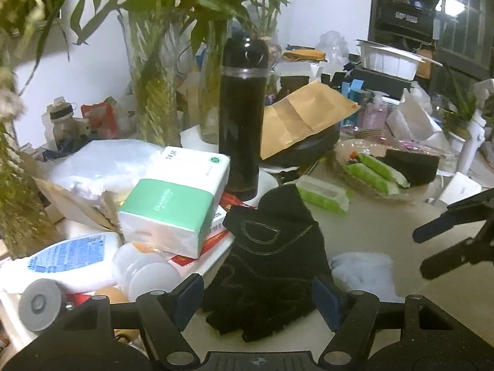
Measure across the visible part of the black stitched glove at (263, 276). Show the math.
True size ≈ 13.8 cm
Endpoints: (233, 207), (286, 326)
Size in pixels = √((286 − 233)² + (326 − 207)²) = 130 px
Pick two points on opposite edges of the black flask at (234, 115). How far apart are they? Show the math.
True size ≈ 6.2 cm
Endpoints: (218, 114), (263, 117)
Size in pixels = √((263 − 218)² + (117 − 114)²) = 45 px
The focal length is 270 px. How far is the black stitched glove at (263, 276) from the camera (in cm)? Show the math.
Distance = focal length × true size / size in pixels = 270 × 13.8 / 130 = 28.7 cm
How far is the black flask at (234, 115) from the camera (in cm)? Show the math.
Distance = focal length × true size / size in pixels = 270 × 6.2 / 45 = 37.2 cm
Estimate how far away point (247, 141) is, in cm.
36.8
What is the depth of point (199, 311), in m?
0.26
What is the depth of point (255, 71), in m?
0.30
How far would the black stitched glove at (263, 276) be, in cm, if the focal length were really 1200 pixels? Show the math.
Distance = focal length × true size / size in pixels = 1200 × 13.8 / 130 = 127.4 cm
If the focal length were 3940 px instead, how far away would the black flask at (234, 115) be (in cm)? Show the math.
Distance = focal length × true size / size in pixels = 3940 × 6.2 / 45 = 542.8 cm
